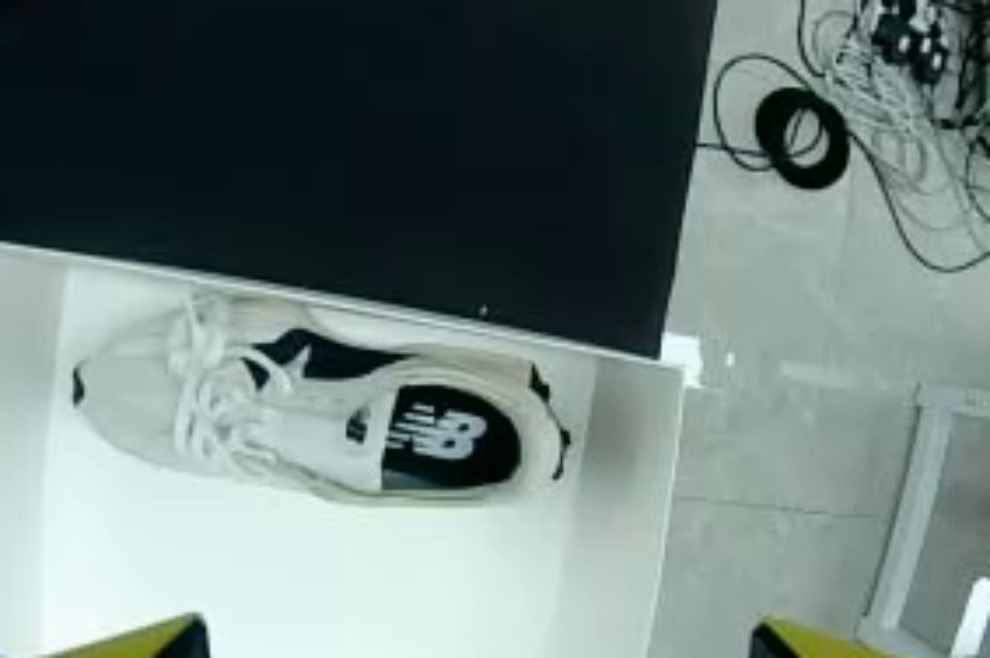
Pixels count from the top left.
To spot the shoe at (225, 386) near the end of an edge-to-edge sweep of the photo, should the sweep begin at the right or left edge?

Right

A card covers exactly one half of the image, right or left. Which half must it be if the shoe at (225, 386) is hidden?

Left

